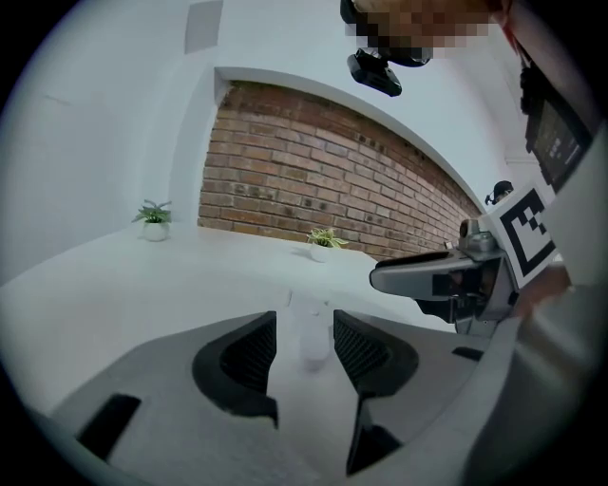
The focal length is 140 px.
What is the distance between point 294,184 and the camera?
0.63 metres

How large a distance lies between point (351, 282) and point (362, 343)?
0.24 m

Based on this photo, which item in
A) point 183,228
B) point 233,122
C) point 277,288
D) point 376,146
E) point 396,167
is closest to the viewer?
point 277,288

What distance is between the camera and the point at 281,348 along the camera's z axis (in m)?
0.12

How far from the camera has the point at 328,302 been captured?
205 mm

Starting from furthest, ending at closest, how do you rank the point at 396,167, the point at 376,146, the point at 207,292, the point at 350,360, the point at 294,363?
1. the point at 396,167
2. the point at 376,146
3. the point at 207,292
4. the point at 294,363
5. the point at 350,360

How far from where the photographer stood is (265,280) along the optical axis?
0.745 feet

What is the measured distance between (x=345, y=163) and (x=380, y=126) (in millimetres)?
346

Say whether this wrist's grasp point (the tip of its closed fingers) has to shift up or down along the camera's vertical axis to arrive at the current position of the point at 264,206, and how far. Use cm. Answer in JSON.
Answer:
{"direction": "up", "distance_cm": 21.8}

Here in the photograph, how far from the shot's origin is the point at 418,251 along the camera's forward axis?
930mm

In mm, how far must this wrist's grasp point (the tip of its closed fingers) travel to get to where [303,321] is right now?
65

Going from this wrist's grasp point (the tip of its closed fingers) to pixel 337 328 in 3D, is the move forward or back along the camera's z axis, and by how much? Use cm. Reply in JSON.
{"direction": "back", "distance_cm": 2.0}

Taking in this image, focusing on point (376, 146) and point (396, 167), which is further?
point (396, 167)

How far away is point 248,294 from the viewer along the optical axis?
183 mm

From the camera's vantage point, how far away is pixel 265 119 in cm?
52.1

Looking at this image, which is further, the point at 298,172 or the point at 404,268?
the point at 298,172

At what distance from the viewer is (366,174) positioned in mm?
689

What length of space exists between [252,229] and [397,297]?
0.61 m

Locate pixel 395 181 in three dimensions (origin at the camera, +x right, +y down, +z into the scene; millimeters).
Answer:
(544, -364, 737)

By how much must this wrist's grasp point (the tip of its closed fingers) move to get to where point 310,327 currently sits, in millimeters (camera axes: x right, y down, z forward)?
(-1, 45, 42)

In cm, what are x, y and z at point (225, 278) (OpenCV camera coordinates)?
(-12.2, 5.6, 20.2)

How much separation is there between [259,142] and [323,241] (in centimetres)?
54.7

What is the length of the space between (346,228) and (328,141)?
0.45 metres

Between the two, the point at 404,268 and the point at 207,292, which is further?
the point at 207,292

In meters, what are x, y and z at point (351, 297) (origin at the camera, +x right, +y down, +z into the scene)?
(0.081, 0.094, 0.229)

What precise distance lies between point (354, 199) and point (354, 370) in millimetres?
753

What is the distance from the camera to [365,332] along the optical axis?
0.203 feet
